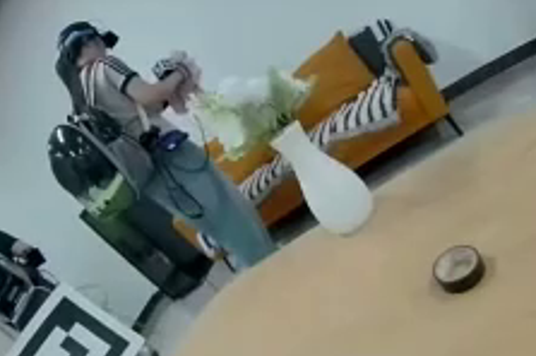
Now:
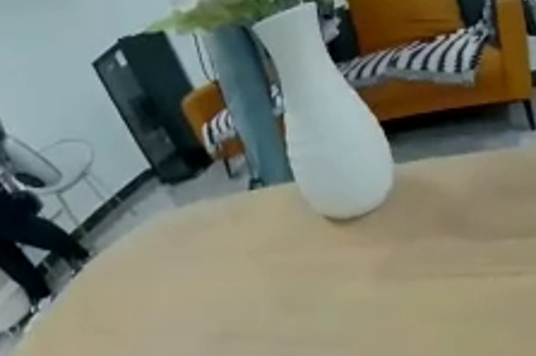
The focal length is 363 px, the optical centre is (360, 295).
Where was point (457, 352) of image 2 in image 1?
[434, 250]
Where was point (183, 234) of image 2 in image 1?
[250, 289]
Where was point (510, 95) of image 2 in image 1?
[432, 117]
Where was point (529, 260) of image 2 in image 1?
[454, 202]
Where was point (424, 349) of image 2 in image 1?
[419, 257]
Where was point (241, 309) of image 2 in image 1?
[318, 294]
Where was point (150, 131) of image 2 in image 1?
[147, 258]
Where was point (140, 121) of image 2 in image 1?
[135, 254]
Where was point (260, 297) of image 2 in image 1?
[326, 284]
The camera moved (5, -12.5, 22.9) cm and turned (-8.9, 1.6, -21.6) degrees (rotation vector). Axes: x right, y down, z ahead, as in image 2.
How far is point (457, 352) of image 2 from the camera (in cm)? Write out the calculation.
In image 1: (434, 250)
Lens distortion: small
Corrected for the turn = (434, 250) rotated by (8.9, -1.6, 21.6) degrees = (448, 223)
Parallax in y = 223 − 352 = -129 px
Pixels from centre = 223 − 295 = -72 px
Depth = (focal length × move down − pixels from centre × move ahead) ÷ parallax = (363 × (-12.5) − (-72) × 22.9) ÷ (-129) = (-4537.5 − (-1648.8)) ÷ (-129) = -2888.7 ÷ (-129) = 22.4 cm
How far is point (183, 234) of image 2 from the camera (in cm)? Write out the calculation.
In image 1: (250, 289)
Lens distortion: too large to triangulate
Depth ≈ 50.7 cm
